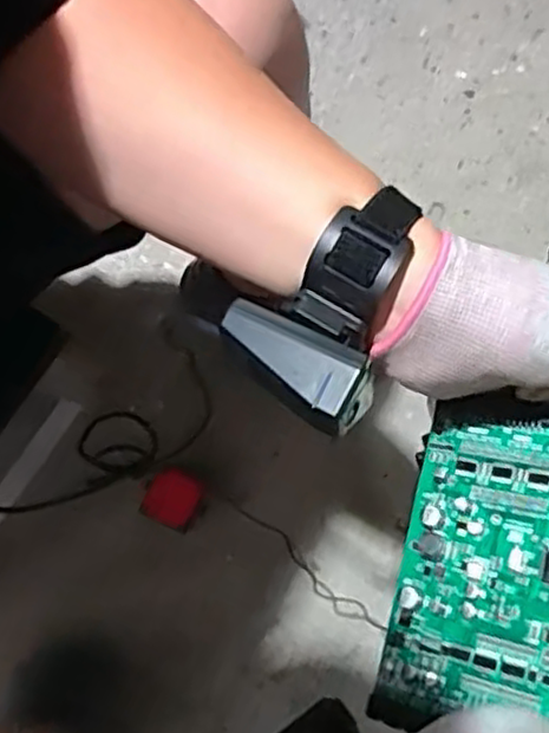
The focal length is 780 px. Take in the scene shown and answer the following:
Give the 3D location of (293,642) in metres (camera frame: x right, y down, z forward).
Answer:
(0.022, 0.293, 0.868)

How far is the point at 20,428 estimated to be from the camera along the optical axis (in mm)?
767

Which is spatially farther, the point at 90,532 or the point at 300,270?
the point at 90,532

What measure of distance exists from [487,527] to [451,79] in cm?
75.5

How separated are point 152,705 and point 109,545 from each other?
0.554 ft

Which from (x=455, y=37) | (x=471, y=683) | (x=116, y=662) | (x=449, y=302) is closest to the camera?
(x=449, y=302)

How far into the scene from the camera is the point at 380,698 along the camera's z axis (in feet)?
1.21

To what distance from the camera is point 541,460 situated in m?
0.37

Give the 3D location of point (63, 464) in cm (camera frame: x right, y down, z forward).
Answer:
(-22.2, 10.1, 85.3)

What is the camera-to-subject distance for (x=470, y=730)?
1.018 ft

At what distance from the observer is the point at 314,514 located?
0.91m

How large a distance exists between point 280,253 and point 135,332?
2.024 feet

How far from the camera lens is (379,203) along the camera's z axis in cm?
32.8

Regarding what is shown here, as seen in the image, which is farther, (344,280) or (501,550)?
(501,550)

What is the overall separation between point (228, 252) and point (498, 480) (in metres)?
0.17

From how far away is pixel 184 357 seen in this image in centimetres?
93.3

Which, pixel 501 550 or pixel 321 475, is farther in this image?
pixel 321 475

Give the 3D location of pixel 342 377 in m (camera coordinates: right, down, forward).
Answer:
(0.028, 0.004, 0.319)

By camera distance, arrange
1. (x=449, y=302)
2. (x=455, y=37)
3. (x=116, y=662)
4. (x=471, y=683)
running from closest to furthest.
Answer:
(x=449, y=302)
(x=471, y=683)
(x=116, y=662)
(x=455, y=37)

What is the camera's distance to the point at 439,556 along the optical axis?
1.250 ft

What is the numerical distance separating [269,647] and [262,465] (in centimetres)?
19.5

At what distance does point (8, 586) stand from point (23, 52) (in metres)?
0.68

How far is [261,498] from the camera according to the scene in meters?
0.92
